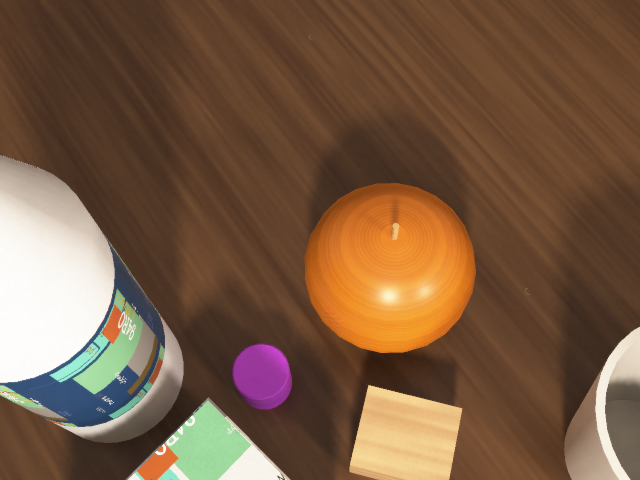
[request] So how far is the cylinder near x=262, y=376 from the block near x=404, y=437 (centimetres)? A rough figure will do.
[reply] about 6 centimetres
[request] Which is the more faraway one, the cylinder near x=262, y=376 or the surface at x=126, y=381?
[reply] the cylinder near x=262, y=376
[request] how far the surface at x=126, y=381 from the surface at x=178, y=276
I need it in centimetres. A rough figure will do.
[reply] about 9 centimetres
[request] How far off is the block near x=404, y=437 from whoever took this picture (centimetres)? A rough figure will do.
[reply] about 31 centimetres
